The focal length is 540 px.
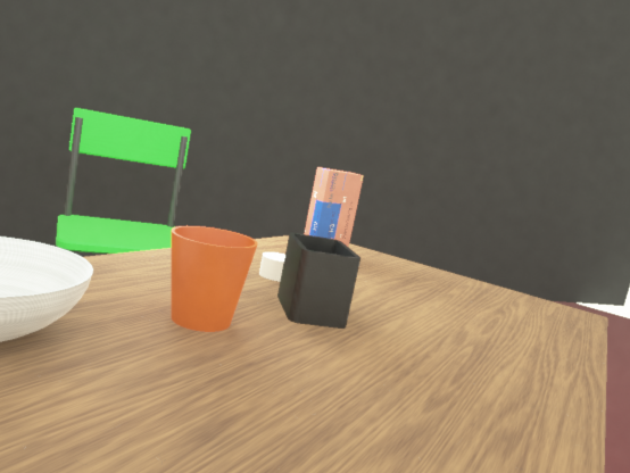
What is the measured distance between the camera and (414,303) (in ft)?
2.749

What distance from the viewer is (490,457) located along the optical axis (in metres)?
0.421

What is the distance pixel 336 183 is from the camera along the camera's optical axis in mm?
1012

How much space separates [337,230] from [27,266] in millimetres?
612

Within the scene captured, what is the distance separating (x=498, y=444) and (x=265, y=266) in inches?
17.33

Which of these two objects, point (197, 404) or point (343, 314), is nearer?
point (197, 404)

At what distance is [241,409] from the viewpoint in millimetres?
413

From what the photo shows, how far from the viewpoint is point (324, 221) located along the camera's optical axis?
101.8 centimetres

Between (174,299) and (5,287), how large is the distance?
0.536ft

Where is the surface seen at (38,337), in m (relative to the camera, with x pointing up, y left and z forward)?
(-0.088, 0.242, 0.461)

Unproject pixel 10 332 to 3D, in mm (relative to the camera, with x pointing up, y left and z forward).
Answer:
(-74, 236, 408)

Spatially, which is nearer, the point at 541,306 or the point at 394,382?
the point at 394,382

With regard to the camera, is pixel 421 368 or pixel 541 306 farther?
pixel 541 306

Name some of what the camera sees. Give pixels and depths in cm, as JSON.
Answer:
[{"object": "bin", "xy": [317, 281], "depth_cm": 62.9}, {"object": "cap", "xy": [272, 266], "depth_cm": 79.8}, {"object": "box", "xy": [333, 205], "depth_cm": 102.2}, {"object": "cup", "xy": [207, 275], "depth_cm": 53.0}]

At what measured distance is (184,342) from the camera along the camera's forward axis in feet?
1.684

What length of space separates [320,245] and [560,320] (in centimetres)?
46.7

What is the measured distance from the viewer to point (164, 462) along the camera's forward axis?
0.331 m

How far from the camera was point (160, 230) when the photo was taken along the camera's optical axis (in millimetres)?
2006
